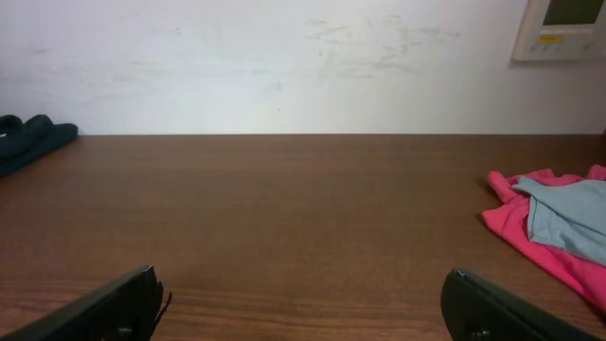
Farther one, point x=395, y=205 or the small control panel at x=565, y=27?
The small control panel at x=565, y=27.
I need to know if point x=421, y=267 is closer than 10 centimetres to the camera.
Nope.
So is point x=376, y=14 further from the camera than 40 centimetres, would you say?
Yep.
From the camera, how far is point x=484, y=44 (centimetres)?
53.0 centimetres.
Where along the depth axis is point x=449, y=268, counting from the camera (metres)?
0.311 metres.
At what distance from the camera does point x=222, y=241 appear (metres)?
0.356 metres.
